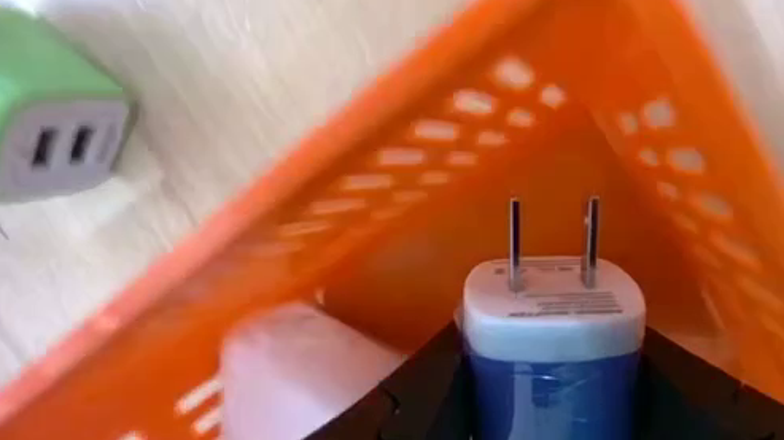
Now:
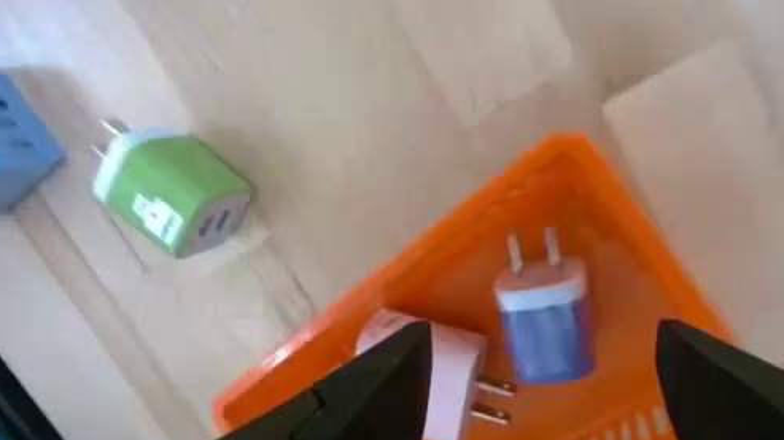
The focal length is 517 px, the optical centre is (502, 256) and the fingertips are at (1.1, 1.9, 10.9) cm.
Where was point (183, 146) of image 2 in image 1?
[4, 17]
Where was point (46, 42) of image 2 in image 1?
out of view
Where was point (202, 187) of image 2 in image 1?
[18, 78]
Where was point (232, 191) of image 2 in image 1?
[85, 93]
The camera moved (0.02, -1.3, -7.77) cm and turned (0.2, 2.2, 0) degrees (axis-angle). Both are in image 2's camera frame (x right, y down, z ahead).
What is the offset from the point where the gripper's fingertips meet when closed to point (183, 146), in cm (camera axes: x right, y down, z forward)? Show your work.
Match in image 1: (4, 17)
Lens distortion: small
Corrected for the turn = (4, 17) rotated by (-0.2, -2.2, 0) degrees = (-35, 10)
Parallax in x = -35 - 183 = -218 px
Pixels from centre = -35 - 502 = -537 px
Depth = (focal length * move right - pixels from centre * move ahead) / parallax = (517 * 0.02 - (-537) * (-7.77)) / (-218) = (10.34 - 4172.49) / (-218) = -4162.15 / (-218) = 19.1 cm
Right of the camera = (x - centre x) * depth / focal length = (183 - 502) * 19.1 / 517 = -11.8 cm
Down from the camera = (y - centre y) * depth / focal length = (146 - 256) * 19.1 / 517 = -4.1 cm
From the fingertips = (right, down, depth) - fingertips = (-11.8, -4.1, 19.1) - (1.1, 1.9, 10.9) = (-12.9, -6.0, 8.2) cm
Between the fingers? no
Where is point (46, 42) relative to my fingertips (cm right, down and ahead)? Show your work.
Match in image 1: out of view, so can't triangulate
Estimated depth ≈ 20.7 cm
Right of the camera ≈ -18.5 cm
Down from the camera ≈ -8.7 cm
From the fingertips = (right, down, depth) - fingertips = (-18.5, -8.7, 20.7) - (1.1, 1.9, 10.9) = (-19.6, -10.6, 9.8) cm
Between the fingers? no
